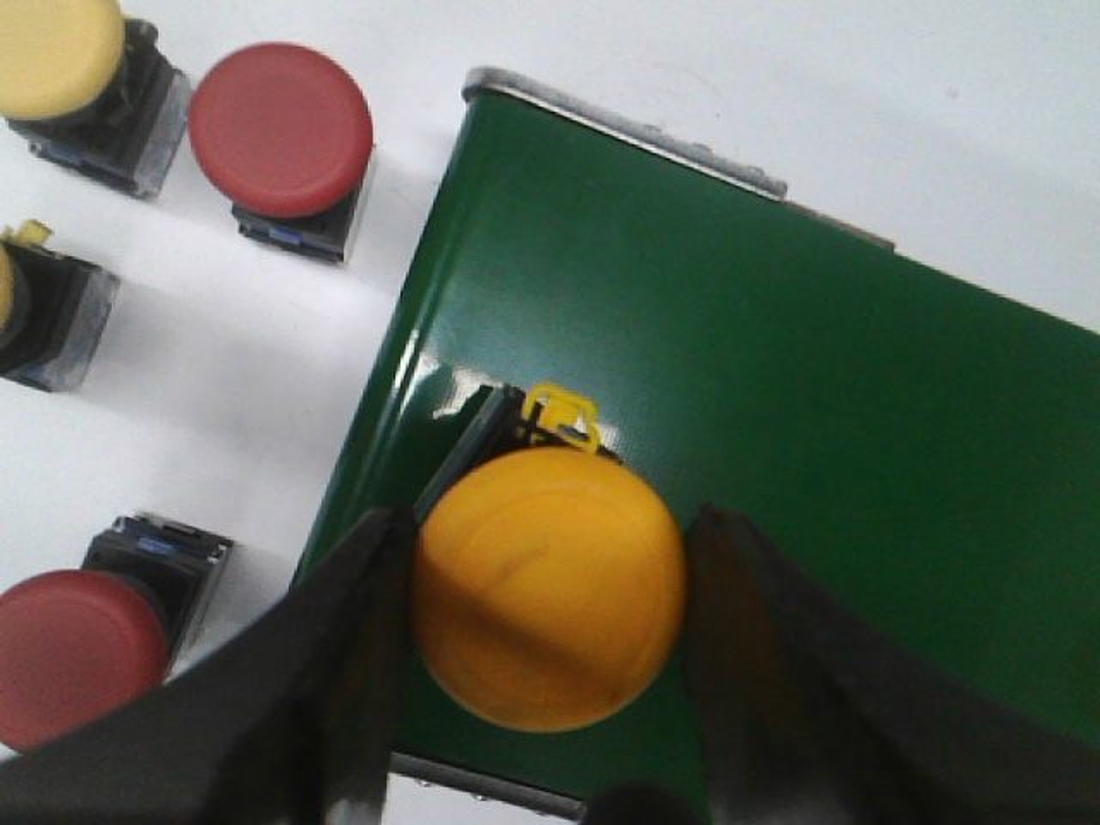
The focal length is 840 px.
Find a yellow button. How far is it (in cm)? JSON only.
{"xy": [552, 576], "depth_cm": 12.0}
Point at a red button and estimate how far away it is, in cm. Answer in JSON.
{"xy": [281, 119], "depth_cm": 18.3}
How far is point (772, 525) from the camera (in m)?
0.205
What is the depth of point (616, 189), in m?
0.201
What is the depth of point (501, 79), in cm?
19.7
